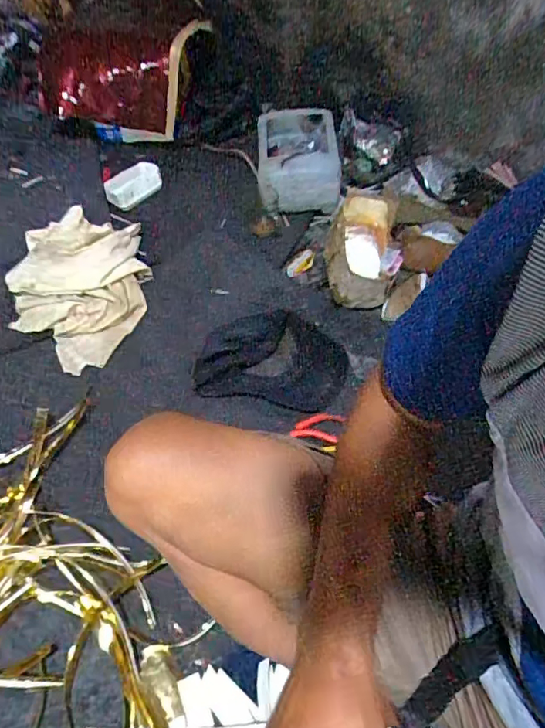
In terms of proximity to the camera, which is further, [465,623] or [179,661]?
[179,661]

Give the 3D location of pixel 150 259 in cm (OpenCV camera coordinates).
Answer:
(-25.6, -21.9, 106.1)

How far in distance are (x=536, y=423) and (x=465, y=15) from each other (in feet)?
3.449

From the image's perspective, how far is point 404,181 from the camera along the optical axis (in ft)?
3.660

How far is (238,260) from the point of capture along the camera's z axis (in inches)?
42.68

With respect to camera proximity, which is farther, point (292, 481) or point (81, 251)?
point (81, 251)

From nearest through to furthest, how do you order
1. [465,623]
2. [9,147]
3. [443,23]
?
[465,623]
[443,23]
[9,147]

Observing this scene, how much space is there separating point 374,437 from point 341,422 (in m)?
0.397

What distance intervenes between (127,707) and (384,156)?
3.580ft

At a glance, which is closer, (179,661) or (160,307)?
(179,661)

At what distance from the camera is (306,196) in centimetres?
109.0

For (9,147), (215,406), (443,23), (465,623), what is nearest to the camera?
(465,623)

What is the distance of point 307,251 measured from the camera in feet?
3.474

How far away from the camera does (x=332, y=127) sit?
44.19 inches

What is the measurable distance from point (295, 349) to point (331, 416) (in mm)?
141

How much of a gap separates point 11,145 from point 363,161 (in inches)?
31.30

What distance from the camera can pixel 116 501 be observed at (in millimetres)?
435

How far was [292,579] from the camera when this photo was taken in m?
0.433

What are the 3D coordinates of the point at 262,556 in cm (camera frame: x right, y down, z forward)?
(-0.9, 16.3, 43.1)

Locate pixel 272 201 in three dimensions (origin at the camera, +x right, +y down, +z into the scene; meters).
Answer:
(-0.001, -0.339, 1.060)

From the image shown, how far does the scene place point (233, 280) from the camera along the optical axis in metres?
1.088

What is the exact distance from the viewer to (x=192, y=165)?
1.272 metres

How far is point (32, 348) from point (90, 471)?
0.275 meters
